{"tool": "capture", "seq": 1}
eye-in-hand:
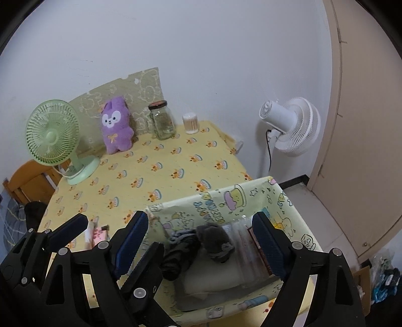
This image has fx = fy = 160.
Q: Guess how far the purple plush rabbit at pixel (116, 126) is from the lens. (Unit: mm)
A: 514 mm
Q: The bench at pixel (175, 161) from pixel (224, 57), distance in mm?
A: 495 mm
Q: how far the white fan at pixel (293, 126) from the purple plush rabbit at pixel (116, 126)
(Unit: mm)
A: 725 mm
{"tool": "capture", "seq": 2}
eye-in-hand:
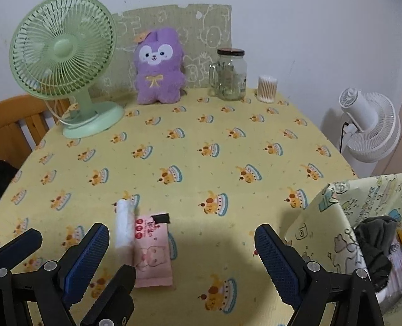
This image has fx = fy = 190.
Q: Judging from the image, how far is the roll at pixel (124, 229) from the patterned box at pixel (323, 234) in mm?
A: 193 mm
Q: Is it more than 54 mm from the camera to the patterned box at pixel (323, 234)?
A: yep
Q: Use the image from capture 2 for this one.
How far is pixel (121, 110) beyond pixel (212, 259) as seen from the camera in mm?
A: 272 mm
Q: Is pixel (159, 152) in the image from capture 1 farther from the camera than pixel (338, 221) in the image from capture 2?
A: yep
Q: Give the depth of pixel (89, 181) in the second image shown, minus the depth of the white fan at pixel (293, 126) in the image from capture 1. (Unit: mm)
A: -283 mm
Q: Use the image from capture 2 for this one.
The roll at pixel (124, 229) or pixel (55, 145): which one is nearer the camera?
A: the roll at pixel (124, 229)
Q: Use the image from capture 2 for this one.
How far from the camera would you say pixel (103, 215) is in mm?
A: 224 mm
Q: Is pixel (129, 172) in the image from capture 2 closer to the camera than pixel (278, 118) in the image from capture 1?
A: yep
